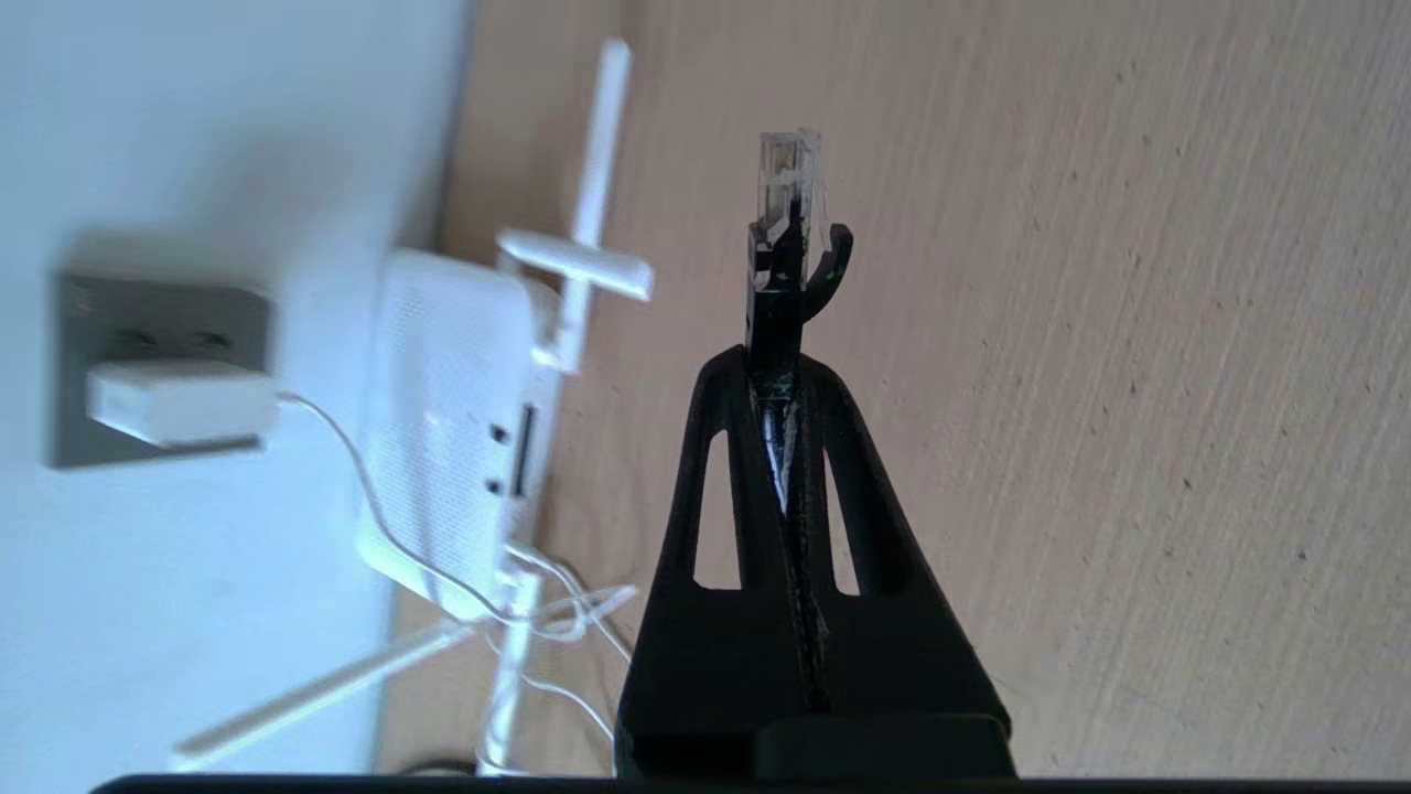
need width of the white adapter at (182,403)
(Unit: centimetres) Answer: 3.9 cm.
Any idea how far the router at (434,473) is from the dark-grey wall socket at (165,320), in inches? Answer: 5.7 in.
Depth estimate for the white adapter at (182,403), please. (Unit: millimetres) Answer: 306 mm.
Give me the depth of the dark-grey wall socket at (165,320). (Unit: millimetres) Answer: 323 mm.
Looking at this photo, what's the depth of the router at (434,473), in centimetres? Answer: 40.6 cm.
